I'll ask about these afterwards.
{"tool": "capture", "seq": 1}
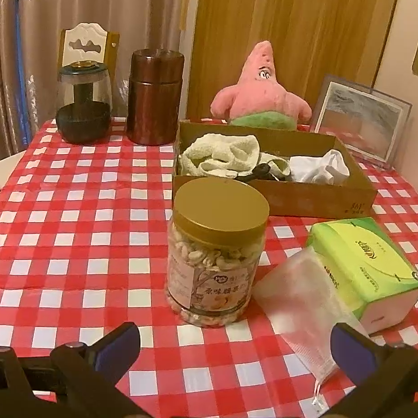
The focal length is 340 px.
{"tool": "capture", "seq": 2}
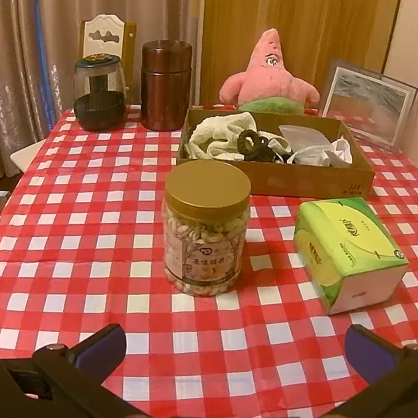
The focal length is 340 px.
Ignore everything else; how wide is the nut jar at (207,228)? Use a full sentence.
A gripper closing on the nut jar at (207,228) needs an opening of about 9 centimetres.
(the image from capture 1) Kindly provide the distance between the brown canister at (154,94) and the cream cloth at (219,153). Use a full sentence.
The real-world distance between the brown canister at (154,94) and the cream cloth at (219,153) is approximately 23 centimetres.
